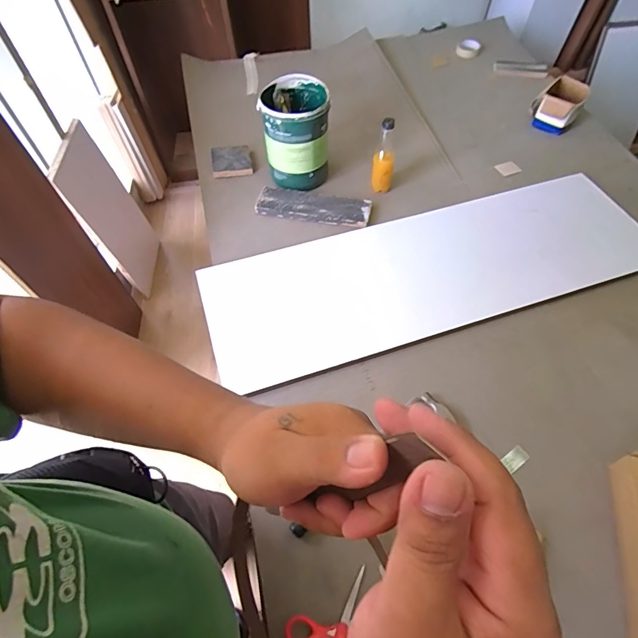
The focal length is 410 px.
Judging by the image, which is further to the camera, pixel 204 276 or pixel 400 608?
pixel 204 276

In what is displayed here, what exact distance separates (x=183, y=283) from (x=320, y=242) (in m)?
0.895

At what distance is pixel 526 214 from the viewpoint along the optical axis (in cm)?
99.9

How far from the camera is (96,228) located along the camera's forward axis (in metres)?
1.485

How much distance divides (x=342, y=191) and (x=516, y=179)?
49.4cm

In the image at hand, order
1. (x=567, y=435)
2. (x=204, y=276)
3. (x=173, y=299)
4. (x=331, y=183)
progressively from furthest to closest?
(x=173, y=299) → (x=331, y=183) → (x=204, y=276) → (x=567, y=435)

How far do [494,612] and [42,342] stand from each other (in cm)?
31.6

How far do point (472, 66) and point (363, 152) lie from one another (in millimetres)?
587

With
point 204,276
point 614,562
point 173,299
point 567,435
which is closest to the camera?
point 614,562

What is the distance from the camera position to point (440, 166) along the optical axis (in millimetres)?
1189

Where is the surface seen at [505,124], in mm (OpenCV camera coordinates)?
(576, -600, 1259)

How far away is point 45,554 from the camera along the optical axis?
216 millimetres

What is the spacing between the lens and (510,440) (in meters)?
0.751

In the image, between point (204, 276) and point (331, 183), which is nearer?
point (204, 276)

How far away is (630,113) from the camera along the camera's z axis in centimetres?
187.5

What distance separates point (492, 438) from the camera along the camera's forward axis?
0.752 metres

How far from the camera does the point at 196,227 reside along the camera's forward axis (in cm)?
189.7

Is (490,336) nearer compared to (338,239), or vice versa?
(490,336)

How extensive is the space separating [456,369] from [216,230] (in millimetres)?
694

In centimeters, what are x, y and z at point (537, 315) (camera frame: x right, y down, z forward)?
(46.8, -0.8, 87.7)

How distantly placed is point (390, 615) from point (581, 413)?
0.786 m

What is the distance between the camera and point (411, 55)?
1491 mm

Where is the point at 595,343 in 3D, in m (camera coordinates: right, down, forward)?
(0.571, 0.051, 0.846)
